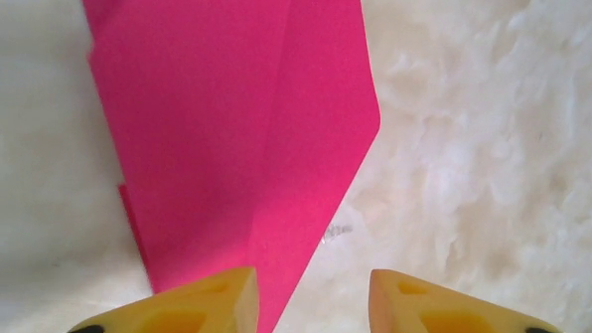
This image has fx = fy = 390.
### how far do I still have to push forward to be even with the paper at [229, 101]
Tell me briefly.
Looking down the gripper's axis, the fingertips are behind the paper at [229, 101] by 50 mm.

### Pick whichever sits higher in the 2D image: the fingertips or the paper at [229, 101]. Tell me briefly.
The paper at [229, 101] is higher in the 2D image.

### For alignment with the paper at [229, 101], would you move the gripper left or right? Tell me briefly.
Relative to my fingers, the paper at [229, 101] is on my left.

